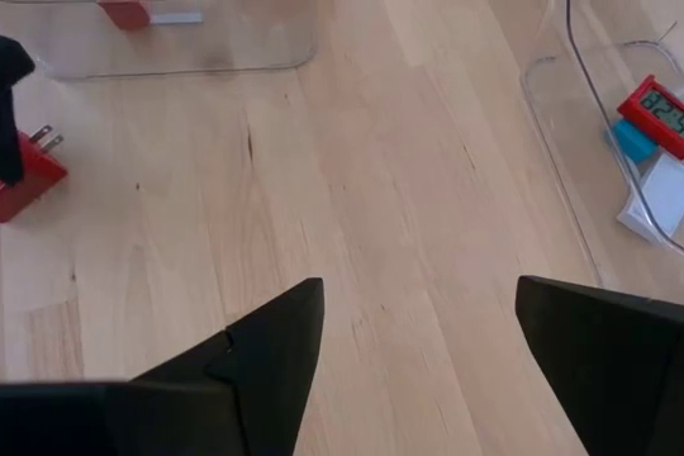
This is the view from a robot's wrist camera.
Q: To point the jaws dead-on at the red clock at column 669, row 119, how much should they move horizontally and vertically in the gripper's own frame?
A: 20.5 centimeters to the right; 2.4 centimeters up
Q: How far is the blue block at column 632, row 139 from the tool's pointing line, up or down, in the wrist camera image?
A: 0.7 centimeters up
Q: Need to know: does aligning with the blue block at column 632, row 139 require a leftward move of the jaws? (yes/no)
A: No
Q: Guess how far the red clock at column 669, row 119 is from the lens.
A: Approximately 31.2 centimeters
Q: Give the along-axis distance from the fingertip plane to the blue block at column 632, row 139.
A: Approximately 23.4 centimeters
